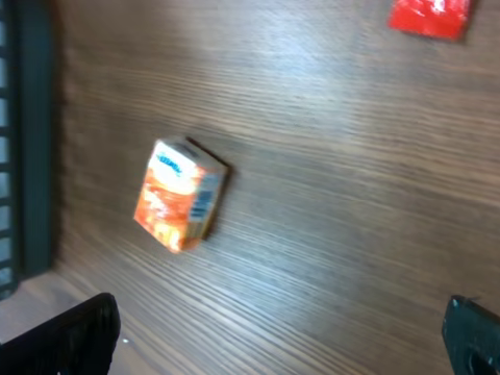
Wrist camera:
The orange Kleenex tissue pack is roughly 6 cm across.
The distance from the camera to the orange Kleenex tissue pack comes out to 23 cm.
